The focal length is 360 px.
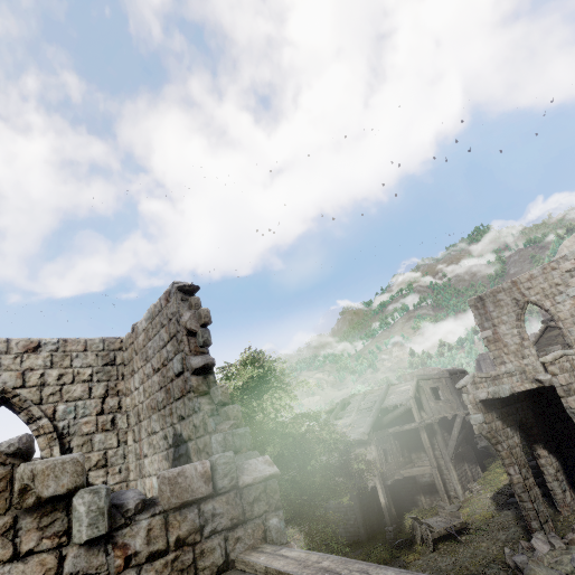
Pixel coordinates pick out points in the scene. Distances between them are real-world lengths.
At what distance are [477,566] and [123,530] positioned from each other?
1596 cm

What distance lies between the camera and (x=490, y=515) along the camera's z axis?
17.7 m

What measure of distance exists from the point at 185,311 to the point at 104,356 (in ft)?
12.6

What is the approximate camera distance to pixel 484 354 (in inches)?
2345

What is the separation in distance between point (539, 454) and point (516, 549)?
4313mm

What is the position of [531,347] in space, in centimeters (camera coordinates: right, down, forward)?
(1302, 326, 1834)

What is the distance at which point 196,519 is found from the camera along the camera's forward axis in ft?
14.1

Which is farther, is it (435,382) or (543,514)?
(435,382)

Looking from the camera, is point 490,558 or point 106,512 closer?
point 106,512

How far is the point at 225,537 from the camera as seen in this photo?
4.38 m

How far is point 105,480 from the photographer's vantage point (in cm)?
856

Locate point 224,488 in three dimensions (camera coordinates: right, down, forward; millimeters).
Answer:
(-813, 2628, 4610)

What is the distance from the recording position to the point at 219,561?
4224 mm

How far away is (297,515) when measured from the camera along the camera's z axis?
12.8 meters

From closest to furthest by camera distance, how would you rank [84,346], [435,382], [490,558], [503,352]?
[84,346] < [490,558] < [503,352] < [435,382]

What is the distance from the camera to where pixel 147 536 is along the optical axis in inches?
155

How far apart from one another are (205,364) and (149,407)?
8.70 feet

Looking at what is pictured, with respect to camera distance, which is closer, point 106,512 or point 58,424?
point 106,512

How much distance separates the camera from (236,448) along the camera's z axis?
5.70 metres

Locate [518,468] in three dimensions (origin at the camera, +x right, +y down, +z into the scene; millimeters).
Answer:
(9685, 7624, 14296)

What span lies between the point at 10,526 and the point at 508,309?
21.8 metres

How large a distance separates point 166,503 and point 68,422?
19.4ft

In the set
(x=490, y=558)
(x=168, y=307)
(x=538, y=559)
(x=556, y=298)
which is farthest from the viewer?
(x=556, y=298)
